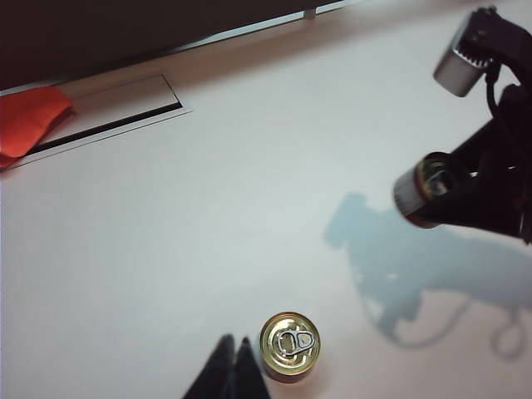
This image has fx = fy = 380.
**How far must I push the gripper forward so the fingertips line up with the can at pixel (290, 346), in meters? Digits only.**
0.146

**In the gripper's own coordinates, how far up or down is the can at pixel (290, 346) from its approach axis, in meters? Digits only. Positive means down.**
0.171

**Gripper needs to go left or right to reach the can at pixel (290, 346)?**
right

